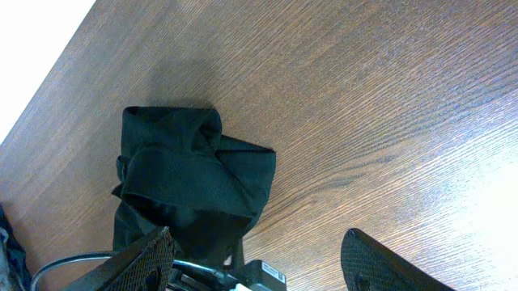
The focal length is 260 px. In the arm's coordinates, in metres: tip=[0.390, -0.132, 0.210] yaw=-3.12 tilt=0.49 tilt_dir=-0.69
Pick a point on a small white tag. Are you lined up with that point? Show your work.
Small white tag: pixel (269, 269)
Where the gripper would land: (329, 155)
Error right in the image ≈ -0.037 m
Error up in the image ≈ -0.092 m
Image right, in the arm's axes = (cos(yaw), sin(yaw)) = (cos(-3.12), sin(-3.12)) = (-1.000, -0.022)
Image up, in the arm's axes = (-sin(yaw), cos(yaw)) = (0.022, -1.000)
Move = error right × image right + error up × image up = -0.037 × (-1.000, -0.022) + (-0.092) × (0.022, -1.000) = (0.035, 0.093) m
New position = tip + move = (0.390, -0.132) + (0.035, 0.093) = (0.425, -0.039) m
Distance to move = √(0.035² + 0.093²) = 0.099 m
Lined up (within 0.02 m)? 0.099 ≥ 0.02, so no
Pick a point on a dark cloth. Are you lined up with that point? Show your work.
Dark cloth: pixel (195, 173)
Where the gripper would land: (329, 155)
Error right in the image ≈ -0.144 m
Error up in the image ≈ -0.023 m
Image right, in the arm's axes = (cos(yaw), sin(yaw)) = (cos(-3.12), sin(-3.12)) = (-1.000, -0.022)
Image up, in the arm's axes = (-sin(yaw), cos(yaw)) = (0.022, -1.000)
Move = error right × image right + error up × image up = -0.144 × (-1.000, -0.022) + (-0.023) × (0.022, -1.000) = (0.143, 0.026) m
New position = tip + move = (0.390, -0.132) + (0.143, 0.026) = (0.533, -0.106) m
Distance to move = √(0.143² + 0.026²) = 0.145 m
Lined up (within 0.02 m)? 0.145 ≥ 0.02, so no
